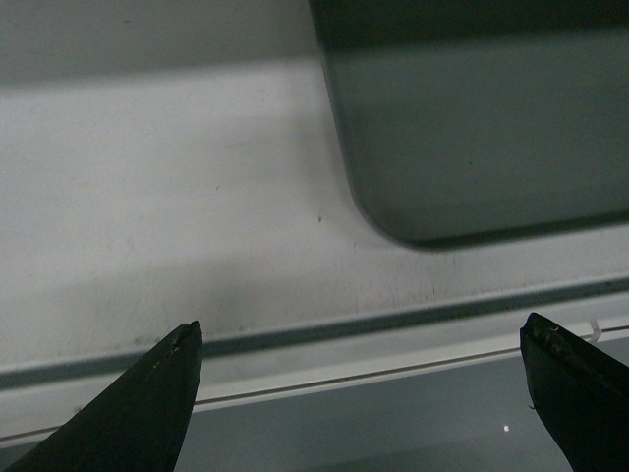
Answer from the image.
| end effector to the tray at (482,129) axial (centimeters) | 11 |
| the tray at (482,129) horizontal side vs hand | right |
